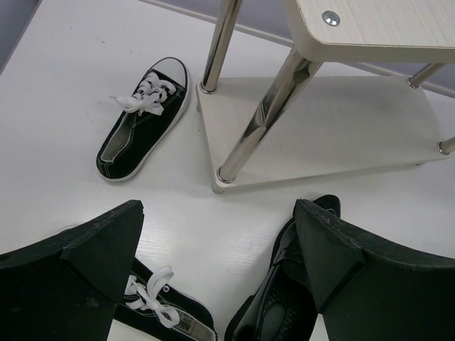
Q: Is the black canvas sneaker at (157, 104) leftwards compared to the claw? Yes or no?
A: yes
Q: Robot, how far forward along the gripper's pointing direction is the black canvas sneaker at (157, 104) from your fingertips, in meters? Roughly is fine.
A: 0.28
